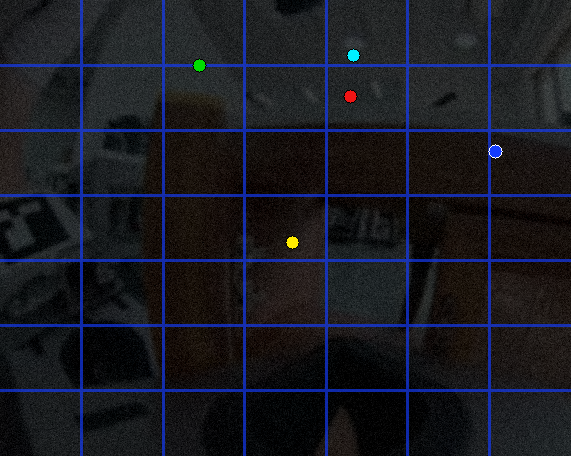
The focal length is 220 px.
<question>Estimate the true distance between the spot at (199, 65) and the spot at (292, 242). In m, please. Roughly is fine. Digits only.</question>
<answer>4.9</answer>
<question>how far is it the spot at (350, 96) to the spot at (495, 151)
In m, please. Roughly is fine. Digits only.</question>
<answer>9.3</answer>
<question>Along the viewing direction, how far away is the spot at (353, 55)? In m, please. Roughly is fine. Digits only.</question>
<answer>6.3</answer>
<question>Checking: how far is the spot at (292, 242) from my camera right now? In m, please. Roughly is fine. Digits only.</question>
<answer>0.5</answer>
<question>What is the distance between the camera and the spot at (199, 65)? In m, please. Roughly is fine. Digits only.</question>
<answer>3.8</answer>
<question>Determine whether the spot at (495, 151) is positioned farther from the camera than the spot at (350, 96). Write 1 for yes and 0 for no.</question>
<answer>0</answer>
